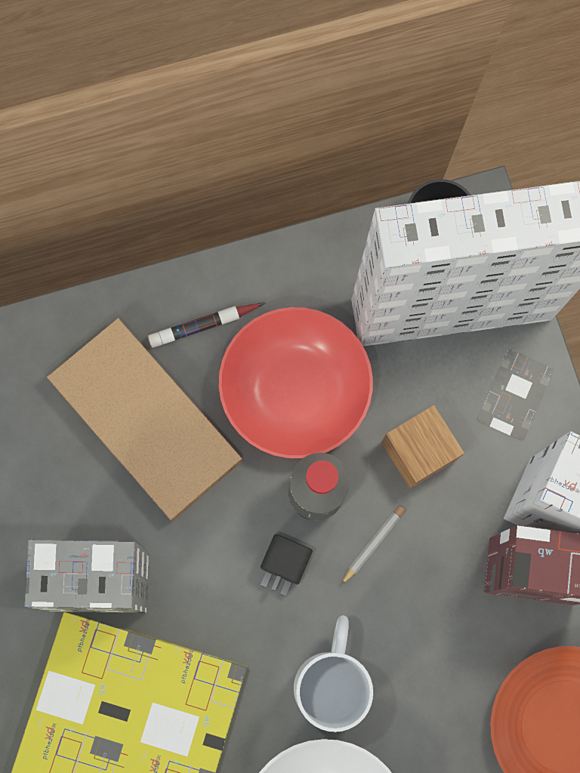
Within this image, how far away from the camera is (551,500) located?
118.8cm

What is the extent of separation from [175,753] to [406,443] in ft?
1.238

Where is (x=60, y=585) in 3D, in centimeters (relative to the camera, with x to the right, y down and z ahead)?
(-20.7, 17.9, 118.8)

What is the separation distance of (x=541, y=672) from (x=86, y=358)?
56.5cm

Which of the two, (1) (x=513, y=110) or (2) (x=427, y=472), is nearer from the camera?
(2) (x=427, y=472)

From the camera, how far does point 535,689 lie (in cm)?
133.4

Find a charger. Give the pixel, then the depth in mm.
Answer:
[285, 562], 1324 mm

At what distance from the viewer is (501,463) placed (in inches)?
54.42

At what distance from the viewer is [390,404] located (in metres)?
1.392

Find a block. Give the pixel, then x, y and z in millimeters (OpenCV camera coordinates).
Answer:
(421, 447), at (133, 61, 1326)

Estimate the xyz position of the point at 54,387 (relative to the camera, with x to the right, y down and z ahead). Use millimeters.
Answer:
(-248, 1, 1388)

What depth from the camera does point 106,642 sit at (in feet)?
4.199

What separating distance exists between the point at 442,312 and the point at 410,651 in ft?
1.136

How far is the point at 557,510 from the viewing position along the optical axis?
3.936 feet

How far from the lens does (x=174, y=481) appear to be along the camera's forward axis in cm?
134.6

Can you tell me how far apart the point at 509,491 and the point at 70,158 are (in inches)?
22.46

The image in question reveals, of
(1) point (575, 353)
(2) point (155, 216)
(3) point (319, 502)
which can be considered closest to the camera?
(3) point (319, 502)

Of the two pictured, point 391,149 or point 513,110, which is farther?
point 513,110

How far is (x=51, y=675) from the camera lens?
127.3 centimetres
